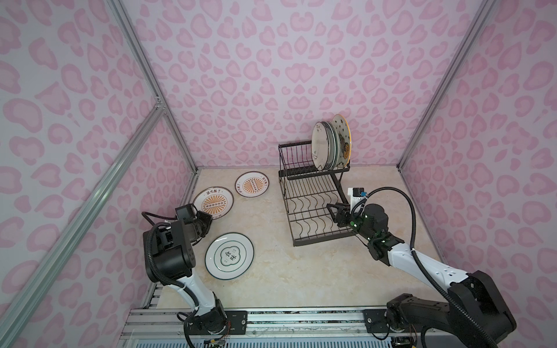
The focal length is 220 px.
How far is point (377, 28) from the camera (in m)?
0.776
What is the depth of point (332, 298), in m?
0.807
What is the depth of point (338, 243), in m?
0.938
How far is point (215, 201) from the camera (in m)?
1.076
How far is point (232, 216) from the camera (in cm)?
103.3
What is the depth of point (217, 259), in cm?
89.2
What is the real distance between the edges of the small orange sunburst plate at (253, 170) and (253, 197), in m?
0.162
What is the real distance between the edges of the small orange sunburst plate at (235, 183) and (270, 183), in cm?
18.0
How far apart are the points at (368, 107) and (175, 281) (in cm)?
99.6
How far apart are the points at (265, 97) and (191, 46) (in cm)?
32.6
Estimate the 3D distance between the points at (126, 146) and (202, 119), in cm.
36.9
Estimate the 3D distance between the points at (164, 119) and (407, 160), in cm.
125.7
